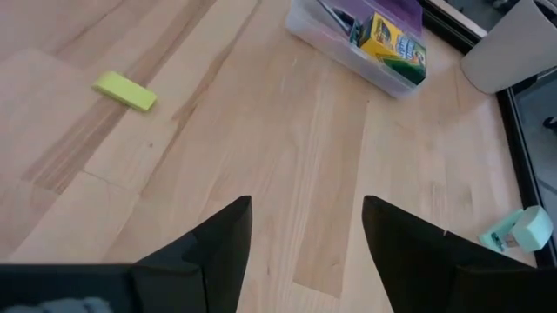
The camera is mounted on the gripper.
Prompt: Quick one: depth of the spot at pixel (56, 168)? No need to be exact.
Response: 202 mm

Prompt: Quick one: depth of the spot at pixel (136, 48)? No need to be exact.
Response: 271 mm

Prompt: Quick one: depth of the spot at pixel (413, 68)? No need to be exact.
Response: 377 mm

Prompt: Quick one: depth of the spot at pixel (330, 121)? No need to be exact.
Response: 338 mm

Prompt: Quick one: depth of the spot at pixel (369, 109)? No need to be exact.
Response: 378 mm

